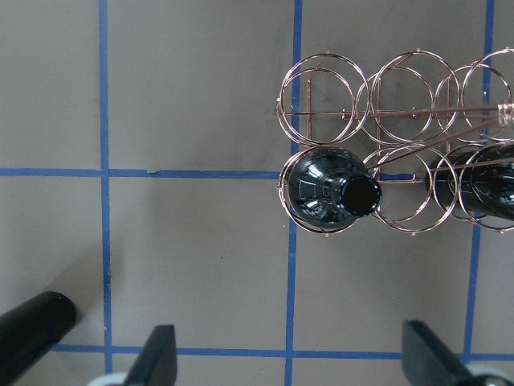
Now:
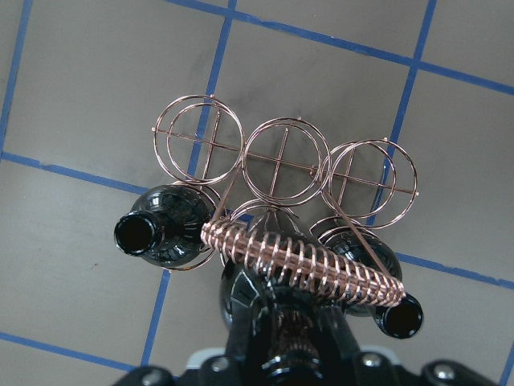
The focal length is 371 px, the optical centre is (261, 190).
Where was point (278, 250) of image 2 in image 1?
out of view
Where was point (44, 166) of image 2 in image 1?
[152, 173]
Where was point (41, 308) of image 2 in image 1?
[177, 313]
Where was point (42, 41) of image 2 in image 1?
[124, 53]
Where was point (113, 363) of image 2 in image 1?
[259, 351]
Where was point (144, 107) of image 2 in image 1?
[235, 92]
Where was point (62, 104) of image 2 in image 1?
[156, 109]
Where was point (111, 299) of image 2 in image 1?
[243, 288]
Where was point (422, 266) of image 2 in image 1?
out of view
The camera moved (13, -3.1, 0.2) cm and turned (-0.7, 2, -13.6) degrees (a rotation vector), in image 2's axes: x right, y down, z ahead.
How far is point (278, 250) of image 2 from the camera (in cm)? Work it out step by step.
Same point in image 1: out of view, so can't triangulate
Depth ≈ 16.9 cm
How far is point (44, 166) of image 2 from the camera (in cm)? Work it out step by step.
Same point in image 1: (152, 173)
Lens distortion: small
Corrected for the turn = (152, 173) rotated by (0.7, -2, 13.6) degrees = (145, 141)
Disparity in x = 145 − 44 = 101 px
Pixels from centre = 145 − 261 = -116 px
Depth = (focal length × move right − pixels from centre × move ahead) ÷ disparity = (371 × 13 − (-116) × 0.2) ÷ 101 = (4823 − (-23.2)) ÷ 101 = 4846.2 ÷ 101 = 48.0 cm
